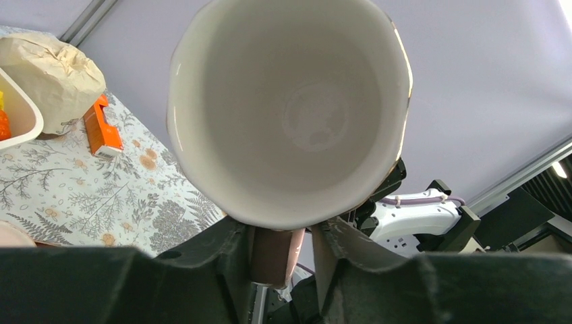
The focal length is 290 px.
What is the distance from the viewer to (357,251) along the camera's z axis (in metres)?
0.08

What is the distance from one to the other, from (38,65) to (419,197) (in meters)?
0.57

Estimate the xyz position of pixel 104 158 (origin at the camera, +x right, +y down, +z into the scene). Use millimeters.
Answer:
(-335, -13, 528)

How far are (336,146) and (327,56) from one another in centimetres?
3.9

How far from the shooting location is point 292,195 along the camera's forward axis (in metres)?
0.12

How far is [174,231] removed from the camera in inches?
21.74

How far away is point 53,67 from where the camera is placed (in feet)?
1.28

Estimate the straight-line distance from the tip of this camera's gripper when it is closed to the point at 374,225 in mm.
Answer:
263

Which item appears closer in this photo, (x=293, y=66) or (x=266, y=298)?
(x=293, y=66)

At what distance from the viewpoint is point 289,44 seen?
0.12 metres

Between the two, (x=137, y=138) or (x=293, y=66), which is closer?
(x=293, y=66)

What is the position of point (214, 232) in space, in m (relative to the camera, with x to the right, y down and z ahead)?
(-0.024, 0.022, 0.093)

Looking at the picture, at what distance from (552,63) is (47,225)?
3.526 ft

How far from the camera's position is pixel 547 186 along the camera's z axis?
3.76 metres

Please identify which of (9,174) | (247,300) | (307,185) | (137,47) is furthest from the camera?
(137,47)

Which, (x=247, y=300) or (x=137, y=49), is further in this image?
(x=137, y=49)

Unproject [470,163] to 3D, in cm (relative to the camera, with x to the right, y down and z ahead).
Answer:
(51.8, -0.6, 81.3)

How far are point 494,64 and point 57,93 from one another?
90.4cm

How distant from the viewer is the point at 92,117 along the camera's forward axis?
0.54 metres

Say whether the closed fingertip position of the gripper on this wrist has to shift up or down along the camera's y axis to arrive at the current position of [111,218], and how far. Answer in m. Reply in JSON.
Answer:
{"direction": "down", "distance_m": 0.065}

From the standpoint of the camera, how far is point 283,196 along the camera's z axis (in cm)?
11.8

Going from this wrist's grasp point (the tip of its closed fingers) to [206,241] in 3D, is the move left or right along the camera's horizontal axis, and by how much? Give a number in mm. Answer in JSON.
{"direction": "left", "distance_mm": 21}

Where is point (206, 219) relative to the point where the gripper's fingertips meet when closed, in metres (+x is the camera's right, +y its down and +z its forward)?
(-0.186, 0.105, 0.519)

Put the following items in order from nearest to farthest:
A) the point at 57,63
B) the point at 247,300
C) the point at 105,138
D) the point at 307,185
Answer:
the point at 247,300, the point at 307,185, the point at 57,63, the point at 105,138

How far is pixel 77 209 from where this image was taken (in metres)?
0.41

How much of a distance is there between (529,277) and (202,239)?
0.08 meters

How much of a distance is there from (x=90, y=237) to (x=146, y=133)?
0.35 meters
